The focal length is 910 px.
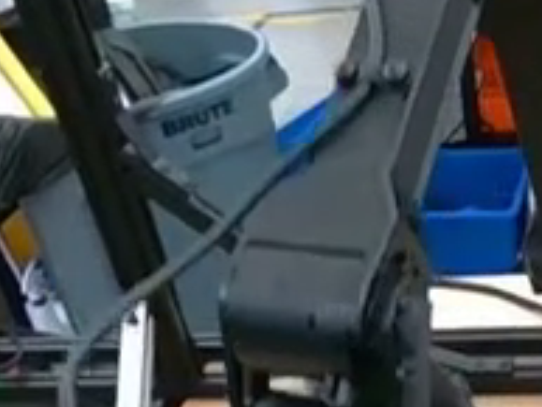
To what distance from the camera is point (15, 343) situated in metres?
0.923

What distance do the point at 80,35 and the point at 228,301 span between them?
39.8cm

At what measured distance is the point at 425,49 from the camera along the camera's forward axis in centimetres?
38.9

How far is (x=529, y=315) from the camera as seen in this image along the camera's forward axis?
2.615 feet

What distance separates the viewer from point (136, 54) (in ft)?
6.746

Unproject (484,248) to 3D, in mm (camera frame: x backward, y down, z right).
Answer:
(-2404, 119, 581)

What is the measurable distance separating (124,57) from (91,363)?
48.53 inches

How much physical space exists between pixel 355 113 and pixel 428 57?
0.040m

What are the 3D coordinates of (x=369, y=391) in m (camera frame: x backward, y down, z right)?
(-0.335, 0.071, 0.037)

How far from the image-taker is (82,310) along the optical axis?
1.874 meters

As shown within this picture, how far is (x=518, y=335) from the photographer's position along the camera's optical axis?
0.753 meters

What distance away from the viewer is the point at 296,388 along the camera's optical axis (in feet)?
1.205

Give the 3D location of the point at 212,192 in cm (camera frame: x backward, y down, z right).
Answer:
(-174.3, -1.7, -10.0)

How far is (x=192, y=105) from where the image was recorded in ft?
5.480

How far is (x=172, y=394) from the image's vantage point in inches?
32.35

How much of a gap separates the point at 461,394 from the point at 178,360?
44.2 cm
